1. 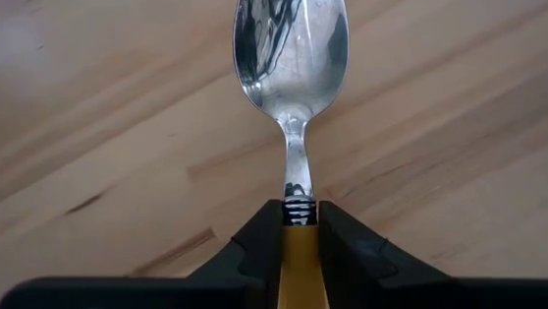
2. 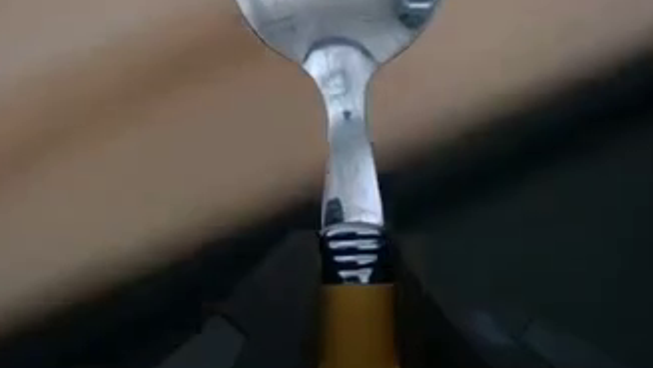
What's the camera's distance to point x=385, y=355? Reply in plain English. Looks like 99 mm.
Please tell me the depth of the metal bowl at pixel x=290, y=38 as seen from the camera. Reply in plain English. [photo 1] Around 116 mm.
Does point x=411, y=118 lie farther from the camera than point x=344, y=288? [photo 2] Yes.
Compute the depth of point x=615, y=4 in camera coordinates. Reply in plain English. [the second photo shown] 209 mm, roughly.
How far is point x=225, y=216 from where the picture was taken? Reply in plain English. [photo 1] 141 mm or so.
